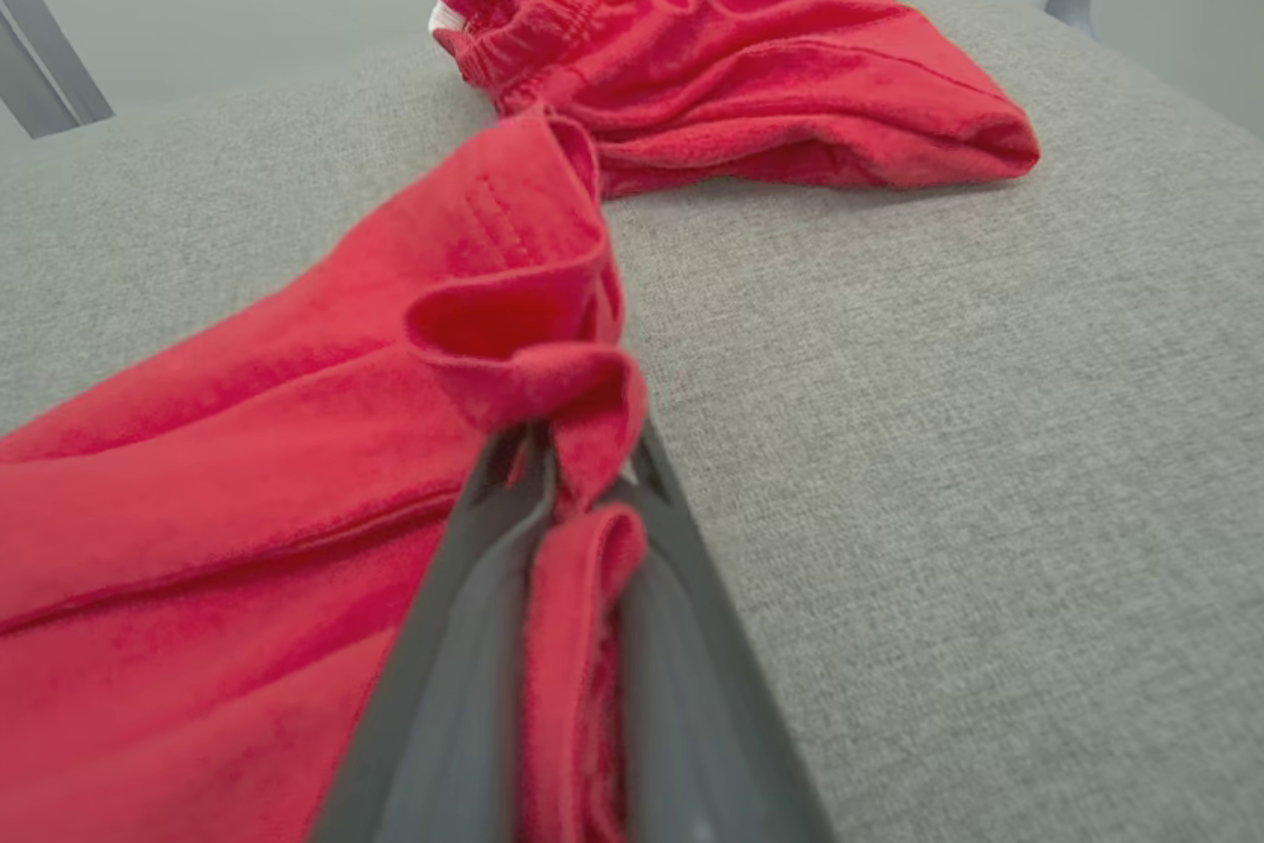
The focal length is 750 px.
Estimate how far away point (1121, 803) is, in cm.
11.5
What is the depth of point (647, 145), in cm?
21.7
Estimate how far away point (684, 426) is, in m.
0.17
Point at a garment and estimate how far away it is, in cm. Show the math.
Pixel: (714, 33)
Edge pixels: (450, 51), (943, 36)
Size in the image = sqrt((943 - 450)^2 + (51 - 36)^2) = 493 px
Real size: about 16.0 cm
Depth = focal length * real size / size in the image = 750 * 16.0 / 493 = 24.3 cm
